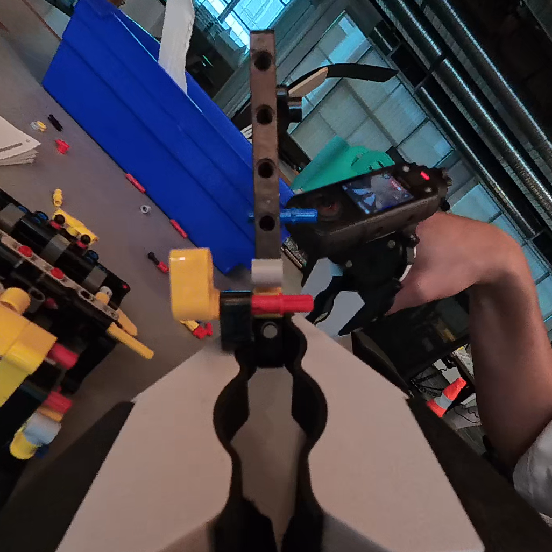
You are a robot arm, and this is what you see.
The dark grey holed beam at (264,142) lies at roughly 138 millimeters from the camera.
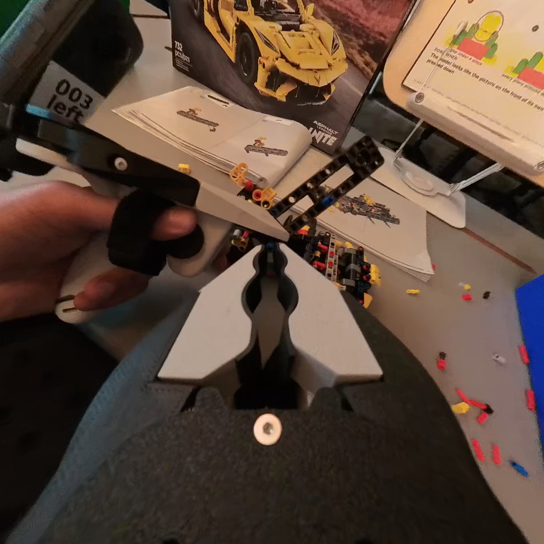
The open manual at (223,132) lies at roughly 385 millimeters from the camera.
